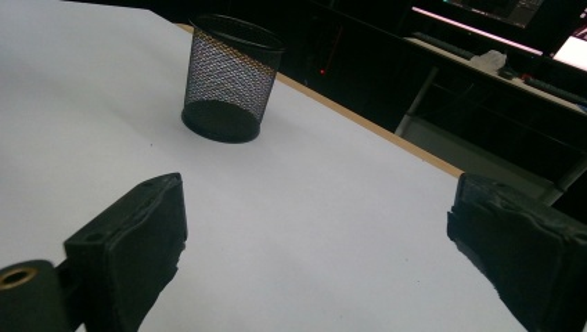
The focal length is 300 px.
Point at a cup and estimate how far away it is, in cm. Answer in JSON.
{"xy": [229, 79], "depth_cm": 26.0}
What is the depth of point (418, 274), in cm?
22.6
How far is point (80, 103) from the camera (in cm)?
27.4
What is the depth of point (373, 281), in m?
0.206
